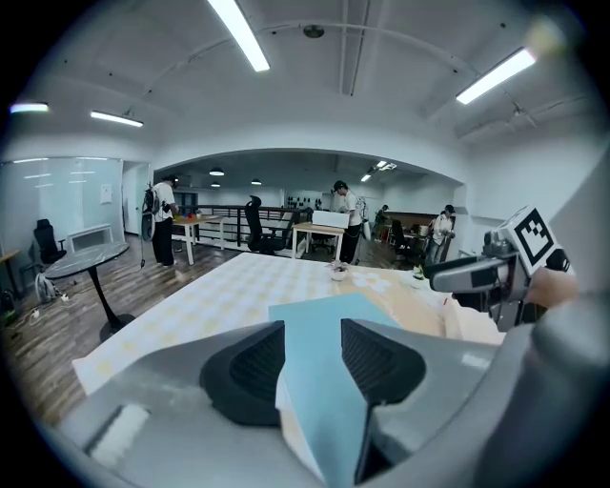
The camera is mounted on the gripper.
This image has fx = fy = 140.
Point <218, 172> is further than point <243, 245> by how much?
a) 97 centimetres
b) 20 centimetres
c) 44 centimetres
a)
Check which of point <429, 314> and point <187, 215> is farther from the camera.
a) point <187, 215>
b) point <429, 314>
a)
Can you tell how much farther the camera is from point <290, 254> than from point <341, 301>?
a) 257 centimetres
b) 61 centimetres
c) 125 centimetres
a)
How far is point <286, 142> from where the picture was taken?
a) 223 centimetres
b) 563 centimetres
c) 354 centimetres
a)
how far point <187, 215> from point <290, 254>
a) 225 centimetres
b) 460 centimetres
a)
